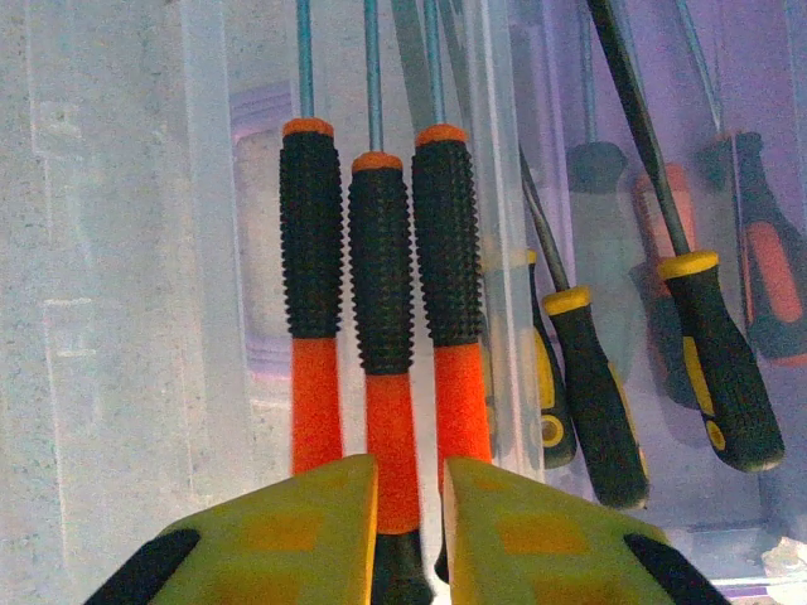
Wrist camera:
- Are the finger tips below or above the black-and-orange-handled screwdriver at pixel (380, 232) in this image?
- In the image, the finger tips are below the black-and-orange-handled screwdriver at pixel (380, 232).
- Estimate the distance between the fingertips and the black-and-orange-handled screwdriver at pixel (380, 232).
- 1.9 in, roughly.
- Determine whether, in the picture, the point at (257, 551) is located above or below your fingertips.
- In the picture, the point at (257, 551) is below the fingertips.
